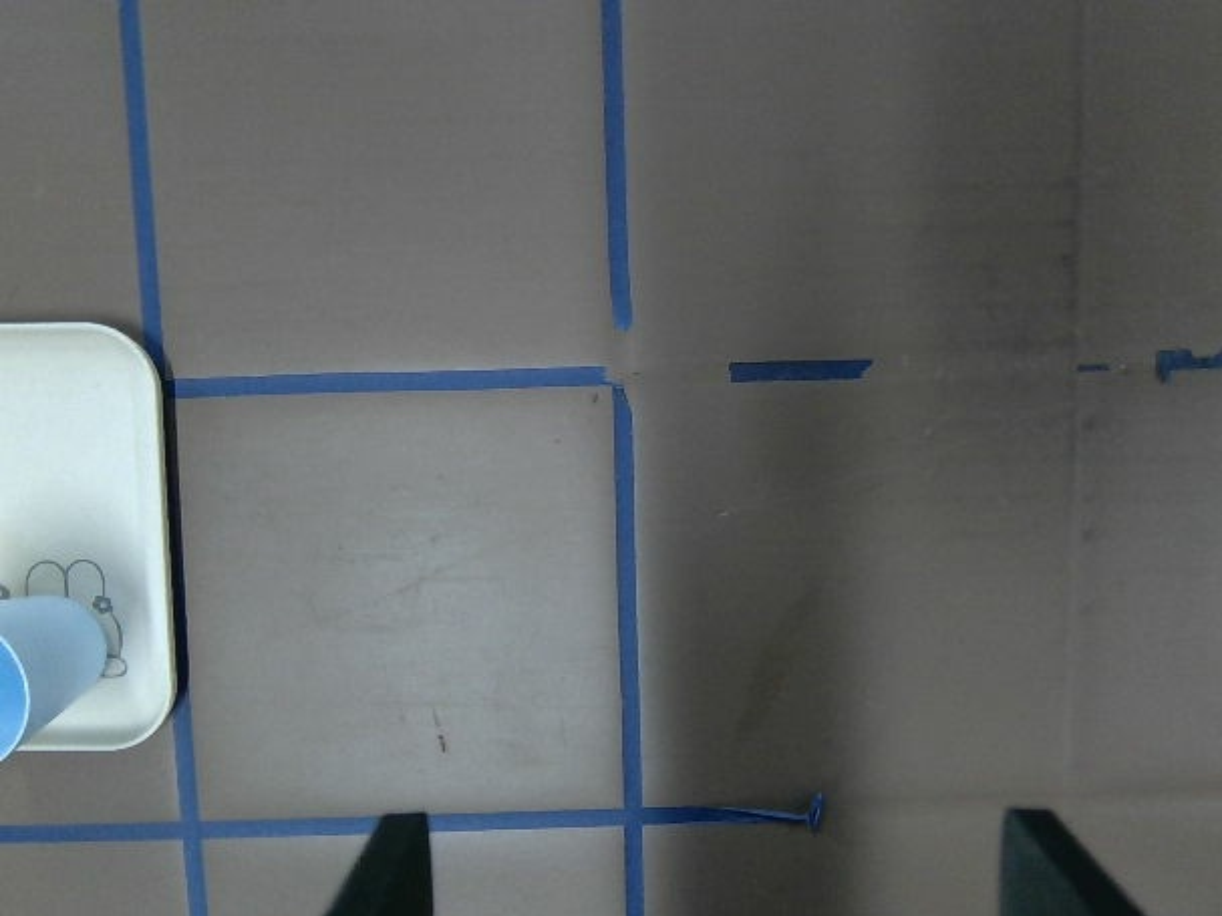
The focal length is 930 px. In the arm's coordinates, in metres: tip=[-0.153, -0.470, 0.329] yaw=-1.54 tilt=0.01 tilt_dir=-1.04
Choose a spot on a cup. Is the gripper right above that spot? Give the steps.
Cup: at (51, 635)
Going straight down, the gripper lands at: (667, 532)
Gap right in the image: about -0.297 m
Gap up in the image: about -0.040 m
Image right, in the arm's axes = (cos(yaw), sin(yaw)) = (cos(-1.54), sin(-1.54)) = (0.031, -1.000)
Image up, in the arm's axes = (-sin(yaw), cos(yaw)) = (1.000, 0.031)
Move = gap right * image right + gap up * image up = -0.297 * (0.031, -1.000) + (-0.040) * (1.000, 0.031) = (-0.049, 0.296) m
Target = tip + move = (-0.153, -0.470) + (-0.049, 0.296) = (-0.202, -0.174) m
Length of the move = sqrt((-0.049)^2 + 0.296^2) = 0.300 m
Lined up (within 0.02 m)? 0.300 >= 0.02, so no
